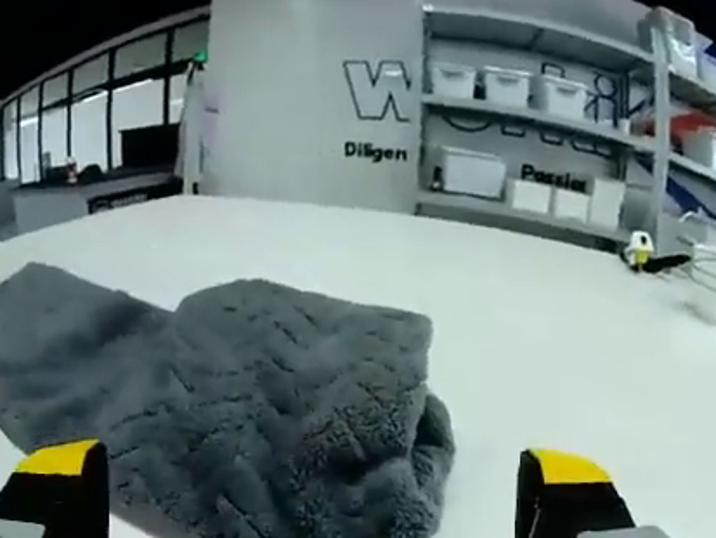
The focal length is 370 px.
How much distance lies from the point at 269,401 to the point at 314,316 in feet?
0.190

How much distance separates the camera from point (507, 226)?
2.485 m

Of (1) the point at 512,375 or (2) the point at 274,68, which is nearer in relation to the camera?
(1) the point at 512,375

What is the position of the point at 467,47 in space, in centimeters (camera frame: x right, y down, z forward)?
(83.4, -157.1, 221.1)

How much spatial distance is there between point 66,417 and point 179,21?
413.3cm

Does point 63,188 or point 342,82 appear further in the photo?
point 342,82

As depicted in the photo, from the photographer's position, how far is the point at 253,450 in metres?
0.133

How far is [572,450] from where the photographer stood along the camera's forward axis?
0.196m

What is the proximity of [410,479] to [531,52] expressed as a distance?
2876mm

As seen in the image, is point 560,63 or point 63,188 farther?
point 560,63

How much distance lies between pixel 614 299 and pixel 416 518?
22.37 inches

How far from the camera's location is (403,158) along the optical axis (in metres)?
2.568

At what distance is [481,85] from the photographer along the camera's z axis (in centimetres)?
197.5

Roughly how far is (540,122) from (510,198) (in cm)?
78.7

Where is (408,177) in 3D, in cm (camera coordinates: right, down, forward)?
(37.4, -65.6, 259.6)

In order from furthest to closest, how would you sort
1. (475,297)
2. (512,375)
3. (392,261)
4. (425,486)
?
(392,261) > (475,297) > (512,375) > (425,486)

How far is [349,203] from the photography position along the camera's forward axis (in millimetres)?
2728

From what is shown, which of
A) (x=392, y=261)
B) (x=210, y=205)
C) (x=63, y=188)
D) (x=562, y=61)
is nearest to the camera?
(x=392, y=261)

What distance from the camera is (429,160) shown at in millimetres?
2450

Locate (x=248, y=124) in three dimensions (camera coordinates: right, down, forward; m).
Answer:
(-0.811, -1.133, 2.597)

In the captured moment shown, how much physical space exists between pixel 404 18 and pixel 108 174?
2.462 meters

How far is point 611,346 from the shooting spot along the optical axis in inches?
13.56

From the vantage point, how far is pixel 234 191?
2.757 m
